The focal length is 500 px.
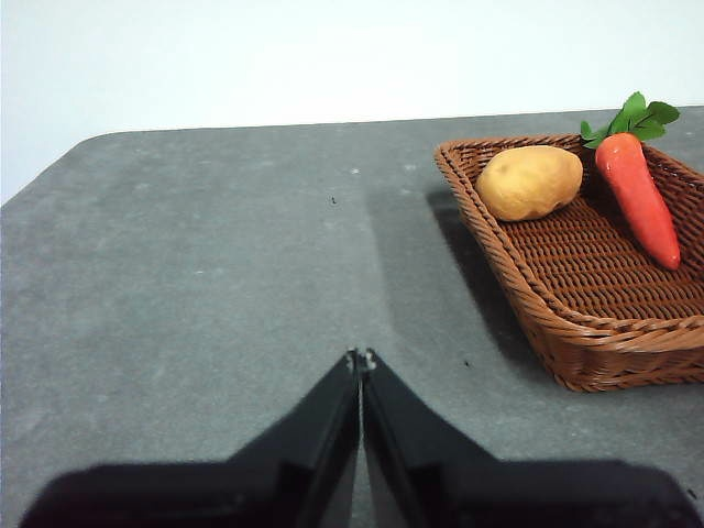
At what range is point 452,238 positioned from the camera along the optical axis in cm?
43.5

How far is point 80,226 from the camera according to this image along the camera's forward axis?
1.530 ft

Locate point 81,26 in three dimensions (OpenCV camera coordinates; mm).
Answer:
(-353, -302, 635)

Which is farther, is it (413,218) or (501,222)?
(413,218)

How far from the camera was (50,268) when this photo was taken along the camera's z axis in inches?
15.83

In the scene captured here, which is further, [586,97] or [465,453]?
[586,97]

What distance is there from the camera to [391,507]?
8.8 centimetres

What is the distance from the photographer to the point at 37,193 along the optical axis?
0.534m

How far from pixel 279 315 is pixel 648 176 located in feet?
1.019

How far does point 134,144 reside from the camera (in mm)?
675

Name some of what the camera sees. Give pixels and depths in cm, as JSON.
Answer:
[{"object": "wicker basket", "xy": [517, 274], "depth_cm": 27.2}]

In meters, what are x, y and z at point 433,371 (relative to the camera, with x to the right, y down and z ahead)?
(0.044, 0.064, 0.299)

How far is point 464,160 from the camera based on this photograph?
0.460 metres

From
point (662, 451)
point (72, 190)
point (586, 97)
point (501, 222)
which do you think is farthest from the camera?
point (586, 97)

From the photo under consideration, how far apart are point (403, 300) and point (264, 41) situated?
0.476m

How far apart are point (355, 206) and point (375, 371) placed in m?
0.387

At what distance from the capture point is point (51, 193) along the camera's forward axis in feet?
1.750

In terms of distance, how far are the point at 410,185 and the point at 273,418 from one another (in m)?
0.330
